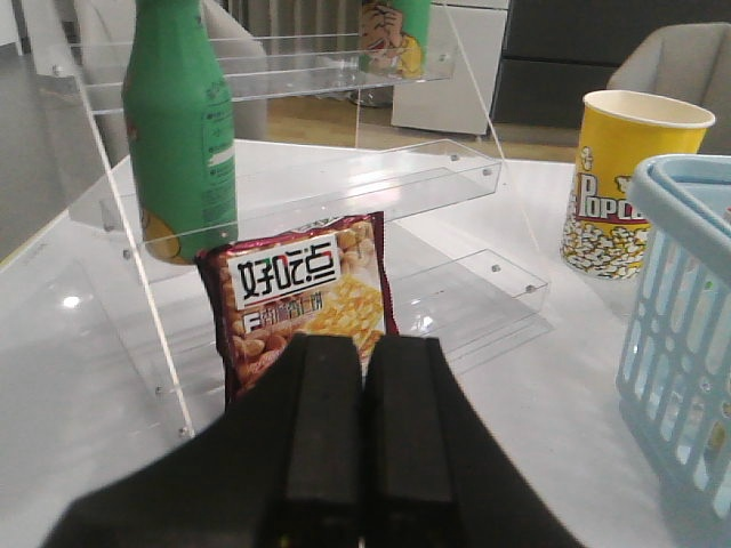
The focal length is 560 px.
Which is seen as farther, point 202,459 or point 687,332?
point 687,332

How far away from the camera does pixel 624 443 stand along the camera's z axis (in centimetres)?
40.5

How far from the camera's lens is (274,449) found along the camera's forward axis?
0.076 metres

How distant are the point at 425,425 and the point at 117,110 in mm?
374

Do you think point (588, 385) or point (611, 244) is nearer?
point (588, 385)

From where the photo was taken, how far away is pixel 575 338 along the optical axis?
51.2 centimetres

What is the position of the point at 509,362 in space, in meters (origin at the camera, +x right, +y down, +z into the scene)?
(0.122, 0.097, 0.477)

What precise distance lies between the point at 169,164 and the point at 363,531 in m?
0.314

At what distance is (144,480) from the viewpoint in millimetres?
66

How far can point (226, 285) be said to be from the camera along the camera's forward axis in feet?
1.161

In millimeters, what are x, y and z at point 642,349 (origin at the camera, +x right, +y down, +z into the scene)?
(193, 71, 394)

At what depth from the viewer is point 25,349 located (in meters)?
0.448

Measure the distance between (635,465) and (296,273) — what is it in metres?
0.268

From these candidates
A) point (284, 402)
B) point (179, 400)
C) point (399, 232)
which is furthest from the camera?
point (399, 232)

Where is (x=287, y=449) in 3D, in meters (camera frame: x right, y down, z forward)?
(-0.011, 0.027, 0.077)

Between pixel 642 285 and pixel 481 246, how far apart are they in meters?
0.279

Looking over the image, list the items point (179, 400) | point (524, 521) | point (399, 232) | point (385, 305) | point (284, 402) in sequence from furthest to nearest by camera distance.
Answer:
point (399, 232), point (385, 305), point (179, 400), point (284, 402), point (524, 521)

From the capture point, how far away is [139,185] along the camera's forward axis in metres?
0.367

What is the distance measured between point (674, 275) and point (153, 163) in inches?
12.89

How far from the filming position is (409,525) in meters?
0.069

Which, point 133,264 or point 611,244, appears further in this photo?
point 611,244

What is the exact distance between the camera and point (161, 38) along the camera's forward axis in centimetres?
32.2

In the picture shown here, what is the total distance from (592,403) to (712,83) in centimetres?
133.0
